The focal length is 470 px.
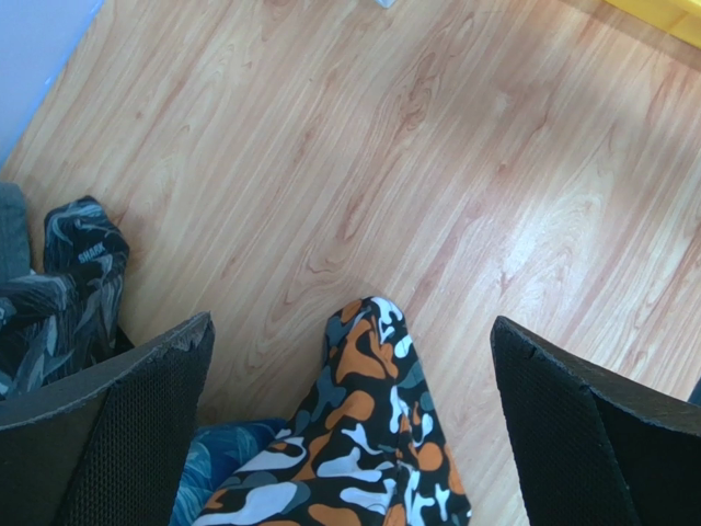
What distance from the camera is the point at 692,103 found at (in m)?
0.454

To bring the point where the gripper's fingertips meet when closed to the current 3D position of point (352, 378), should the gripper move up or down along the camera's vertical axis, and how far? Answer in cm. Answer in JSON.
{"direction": "down", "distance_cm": 6.2}

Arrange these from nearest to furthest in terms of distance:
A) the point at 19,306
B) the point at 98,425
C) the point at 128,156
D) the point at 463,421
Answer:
the point at 98,425 → the point at 19,306 → the point at 463,421 → the point at 128,156

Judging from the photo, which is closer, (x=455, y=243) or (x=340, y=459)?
(x=340, y=459)

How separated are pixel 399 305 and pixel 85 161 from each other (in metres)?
0.351

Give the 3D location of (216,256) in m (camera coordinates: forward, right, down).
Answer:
(0.471, -0.133, -0.006)

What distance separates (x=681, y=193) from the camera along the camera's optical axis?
17.69 inches

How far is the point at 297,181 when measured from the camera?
0.472 m

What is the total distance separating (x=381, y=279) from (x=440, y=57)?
0.230m

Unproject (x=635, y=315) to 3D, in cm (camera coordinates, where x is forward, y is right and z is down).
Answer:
(44.4, 27.2, 5.0)

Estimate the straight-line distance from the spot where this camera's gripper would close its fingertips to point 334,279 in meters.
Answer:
0.314

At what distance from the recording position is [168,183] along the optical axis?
47.9 cm

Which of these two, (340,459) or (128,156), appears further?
(128,156)

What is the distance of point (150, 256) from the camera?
475 millimetres

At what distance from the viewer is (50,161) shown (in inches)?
19.19

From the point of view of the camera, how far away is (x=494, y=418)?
44.6 centimetres

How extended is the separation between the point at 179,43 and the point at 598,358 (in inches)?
20.58

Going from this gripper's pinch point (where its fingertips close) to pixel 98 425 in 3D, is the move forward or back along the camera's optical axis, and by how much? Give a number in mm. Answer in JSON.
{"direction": "back", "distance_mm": 66}

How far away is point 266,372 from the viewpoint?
0.461 meters

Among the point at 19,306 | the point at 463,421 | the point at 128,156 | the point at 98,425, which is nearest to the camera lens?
the point at 98,425

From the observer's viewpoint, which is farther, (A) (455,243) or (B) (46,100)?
(B) (46,100)

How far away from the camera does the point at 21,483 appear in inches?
2.51

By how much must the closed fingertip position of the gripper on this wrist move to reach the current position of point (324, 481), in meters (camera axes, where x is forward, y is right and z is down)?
(0.094, -0.014, 0.093)

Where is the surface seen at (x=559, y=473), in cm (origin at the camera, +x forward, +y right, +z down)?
(9.8, 4.4, 4.4)

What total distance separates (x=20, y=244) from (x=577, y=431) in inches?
20.31

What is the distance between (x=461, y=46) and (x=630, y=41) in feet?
0.544

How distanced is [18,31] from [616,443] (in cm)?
55.6
